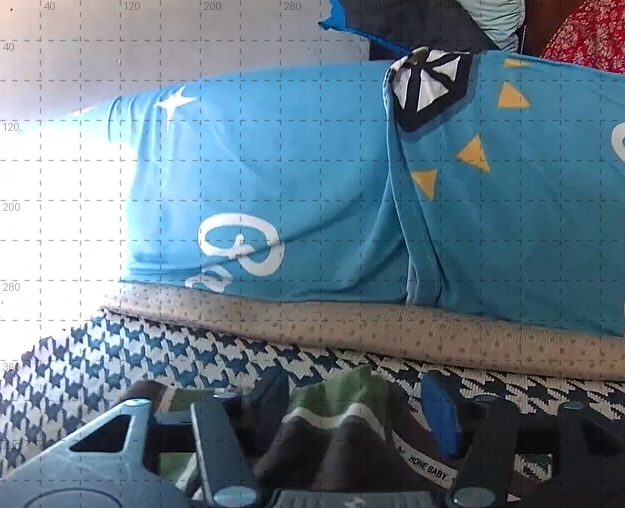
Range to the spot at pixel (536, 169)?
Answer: 8.2in
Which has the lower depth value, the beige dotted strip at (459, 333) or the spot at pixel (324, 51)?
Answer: the beige dotted strip at (459, 333)
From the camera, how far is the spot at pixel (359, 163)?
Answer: 9.9in
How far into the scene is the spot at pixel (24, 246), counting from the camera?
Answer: 17.0in
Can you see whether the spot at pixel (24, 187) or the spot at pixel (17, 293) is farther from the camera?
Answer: the spot at pixel (24, 187)
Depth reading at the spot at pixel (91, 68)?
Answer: 29.7in
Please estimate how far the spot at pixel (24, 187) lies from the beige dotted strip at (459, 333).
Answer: 20.1in
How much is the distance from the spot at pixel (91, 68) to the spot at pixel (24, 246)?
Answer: 21.0in
